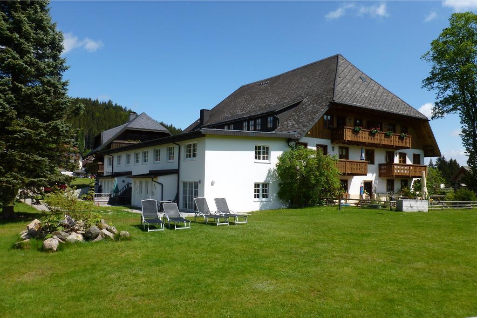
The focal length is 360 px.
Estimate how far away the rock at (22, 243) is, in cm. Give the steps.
Edge pixels: (14, 246), (30, 242)
Actual size ≈ 43.5 cm
Apparent size = √((30 − 14)² + (246 − 242)²) = 16 px
Depth = focal length × actual size ÷ apparent size = 360 × 43.5 ÷ 16 = 978.8 cm
